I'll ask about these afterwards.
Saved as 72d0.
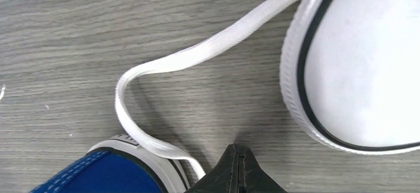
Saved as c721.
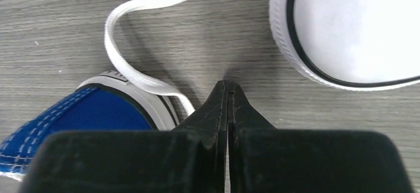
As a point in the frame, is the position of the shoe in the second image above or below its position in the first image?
Above.
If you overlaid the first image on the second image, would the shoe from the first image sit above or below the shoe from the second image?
Below.
